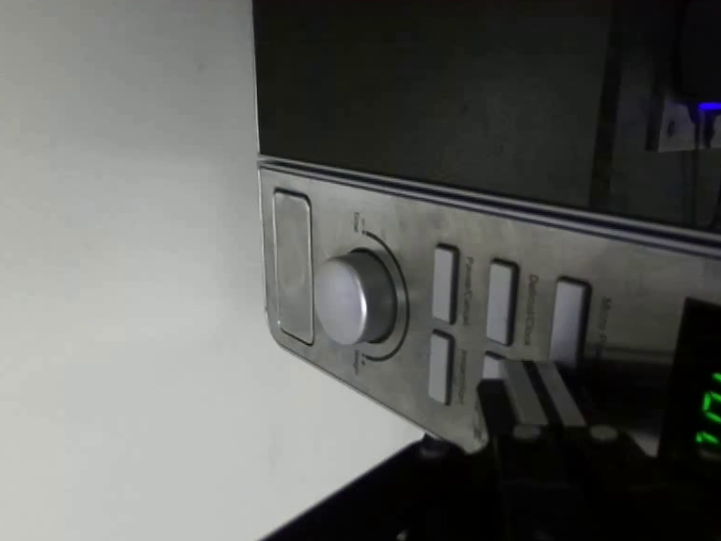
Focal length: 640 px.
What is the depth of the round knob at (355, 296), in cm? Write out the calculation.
True span ≈ 3.0 cm
Opposite edges: (353, 251), (358, 343)
Span in pixels = √((358 - 353)² + (343 - 251)²) = 92 px
Depth = focal length · true span / span in pixels = 640 · 3.0 / 92 = 20.9 cm
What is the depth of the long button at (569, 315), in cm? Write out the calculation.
True span ≈ 2.1 cm
Opposite edges: (564, 364), (574, 280)
Span in pixels = √((574 - 564)² + (364 - 280)²) = 85 px
Depth = focal length · true span / span in pixels = 640 · 2.1 / 85 = 15.8 cm
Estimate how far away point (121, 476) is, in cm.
27.5
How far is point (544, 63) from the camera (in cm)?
15.3
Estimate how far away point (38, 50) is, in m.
0.214
